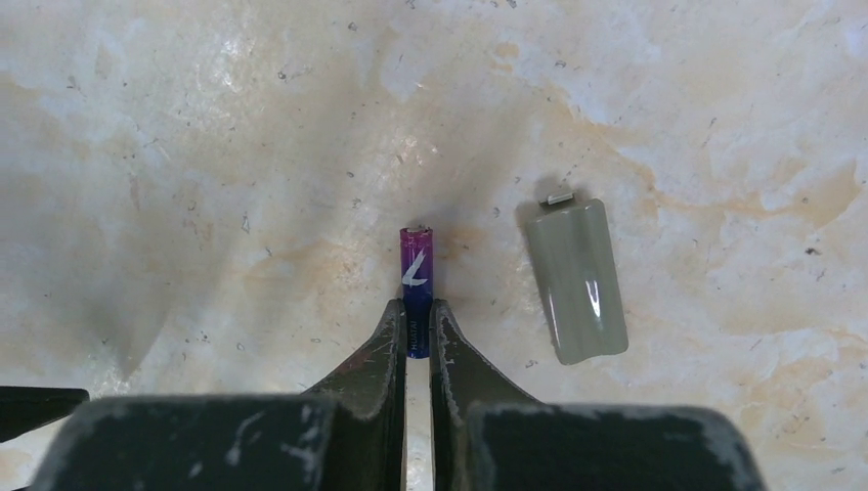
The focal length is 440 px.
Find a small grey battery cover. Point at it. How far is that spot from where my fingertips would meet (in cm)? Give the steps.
Where the fingertips would meet: pixel (422, 309), depth ≈ 14.9 cm
Small grey battery cover: pixel (568, 234), depth ≈ 13.4 cm
Ahead = object depth - fingertip depth = 13.4 - 14.9 = -1.5 cm
Right of the fingertips ≈ 4.5 cm
Down from the fingertips ≈ -2.5 cm
Total distance = √(ahead² + right² + down²) = √((-1.5)² + 4.5² + (-2.5)²) = 5.4 cm
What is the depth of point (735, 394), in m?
0.152
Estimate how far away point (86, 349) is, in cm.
16.6
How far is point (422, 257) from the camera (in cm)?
13.7
